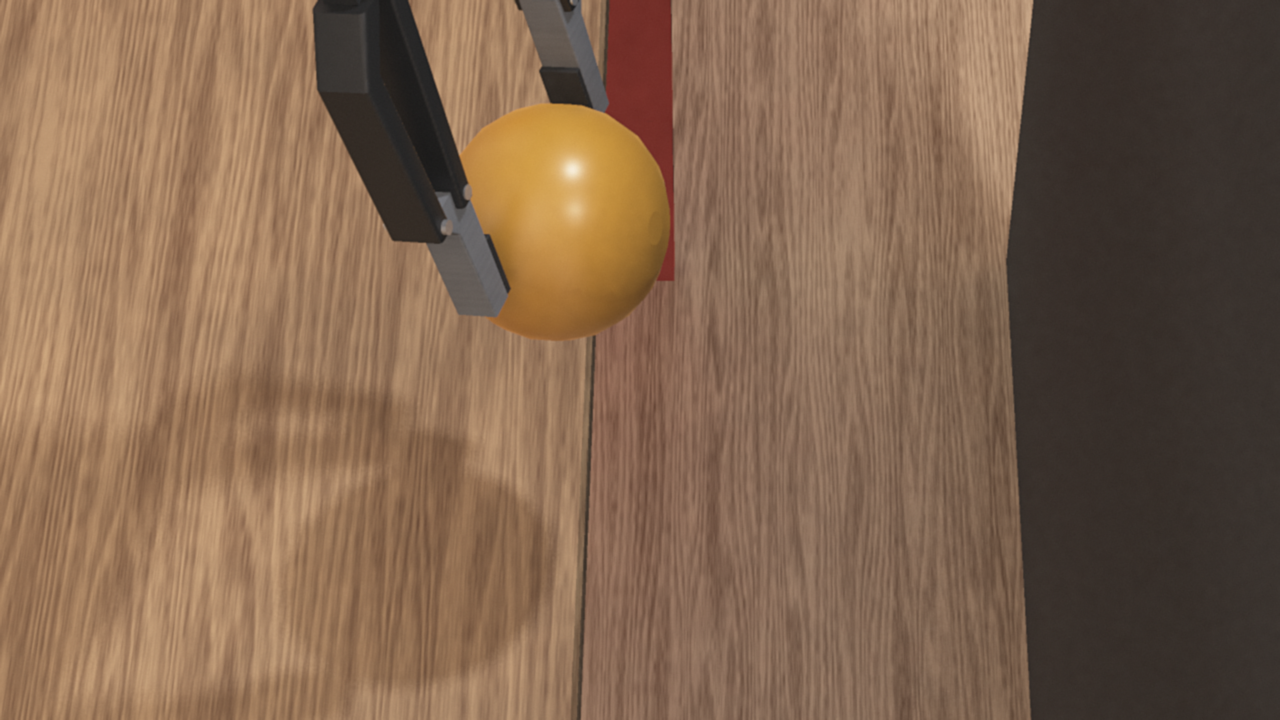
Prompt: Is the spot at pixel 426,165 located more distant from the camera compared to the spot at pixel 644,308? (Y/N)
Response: N

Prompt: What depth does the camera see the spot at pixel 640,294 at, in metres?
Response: 1.06

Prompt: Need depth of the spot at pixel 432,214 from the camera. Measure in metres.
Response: 0.99

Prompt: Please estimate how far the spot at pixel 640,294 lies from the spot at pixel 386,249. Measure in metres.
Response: 0.22

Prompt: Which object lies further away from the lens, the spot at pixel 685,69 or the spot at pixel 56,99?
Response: spot at pixel 685,69

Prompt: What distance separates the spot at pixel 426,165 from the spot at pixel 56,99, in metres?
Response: 0.35

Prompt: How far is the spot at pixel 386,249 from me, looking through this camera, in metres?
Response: 1.26

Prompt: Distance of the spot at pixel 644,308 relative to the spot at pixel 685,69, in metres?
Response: 0.22

